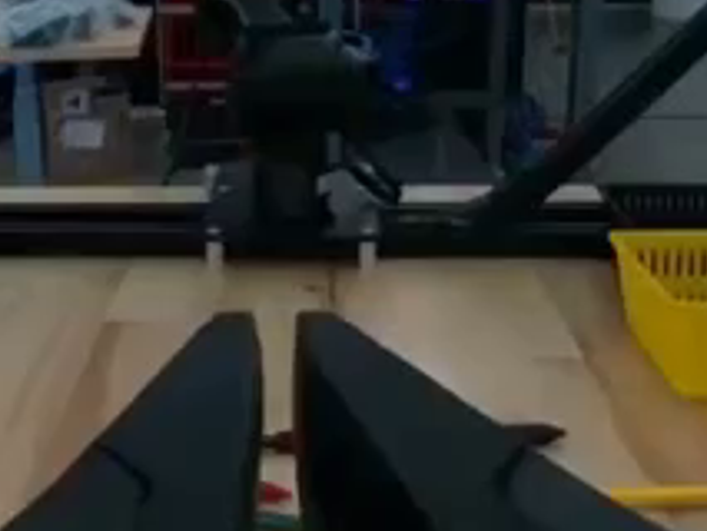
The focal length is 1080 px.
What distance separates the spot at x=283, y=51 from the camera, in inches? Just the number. 28.7
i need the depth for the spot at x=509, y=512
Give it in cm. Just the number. 6.9
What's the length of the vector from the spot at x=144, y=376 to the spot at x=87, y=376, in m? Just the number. 0.031
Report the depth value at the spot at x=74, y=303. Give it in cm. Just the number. 68.1
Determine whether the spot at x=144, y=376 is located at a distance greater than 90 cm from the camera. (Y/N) N
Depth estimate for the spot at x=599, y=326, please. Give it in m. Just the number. 0.671
